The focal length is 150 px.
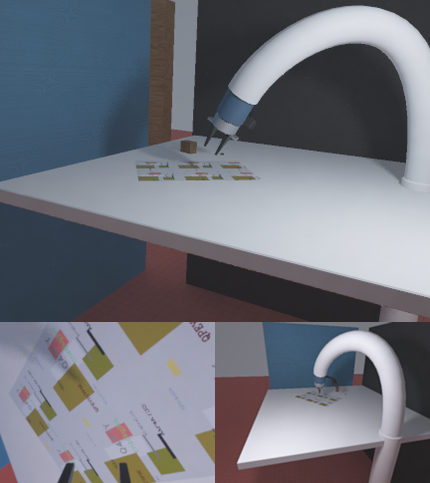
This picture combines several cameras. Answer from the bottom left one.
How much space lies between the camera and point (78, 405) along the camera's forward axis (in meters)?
0.181

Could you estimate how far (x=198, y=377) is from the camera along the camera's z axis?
10.6 cm

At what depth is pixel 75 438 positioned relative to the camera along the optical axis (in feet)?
0.690

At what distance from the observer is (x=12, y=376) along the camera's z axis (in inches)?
9.35

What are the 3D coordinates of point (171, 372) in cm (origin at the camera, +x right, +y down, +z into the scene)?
(5.0, -2.3, 11.4)

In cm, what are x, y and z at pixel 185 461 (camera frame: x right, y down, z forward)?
(7.1, 5.3, 13.5)

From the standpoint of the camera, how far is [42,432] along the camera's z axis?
250mm

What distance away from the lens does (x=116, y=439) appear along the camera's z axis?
17.0 centimetres

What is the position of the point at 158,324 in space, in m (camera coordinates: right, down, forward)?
(0.038, -0.057, 0.106)

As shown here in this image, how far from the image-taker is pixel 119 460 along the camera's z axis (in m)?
0.180

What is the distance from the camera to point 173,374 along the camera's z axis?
11.4 centimetres

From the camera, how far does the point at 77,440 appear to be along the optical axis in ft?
0.685
